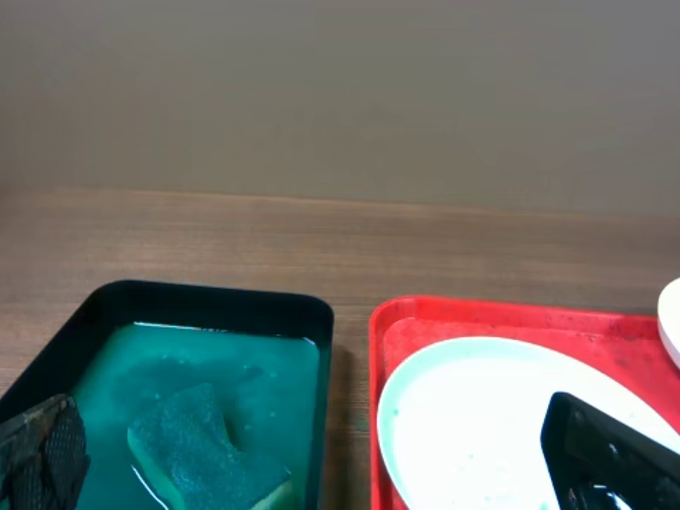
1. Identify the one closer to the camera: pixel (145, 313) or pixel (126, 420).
Pixel (126, 420)
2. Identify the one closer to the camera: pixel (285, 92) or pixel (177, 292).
Pixel (177, 292)
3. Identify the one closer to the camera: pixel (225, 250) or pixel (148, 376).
Pixel (148, 376)
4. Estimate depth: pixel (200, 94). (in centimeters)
About 55.1 centimeters
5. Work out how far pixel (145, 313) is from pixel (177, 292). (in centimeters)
About 3.8 centimeters
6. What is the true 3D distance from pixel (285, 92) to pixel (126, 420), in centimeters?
About 40.7 centimeters
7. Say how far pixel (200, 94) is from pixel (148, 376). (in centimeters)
About 36.4 centimeters
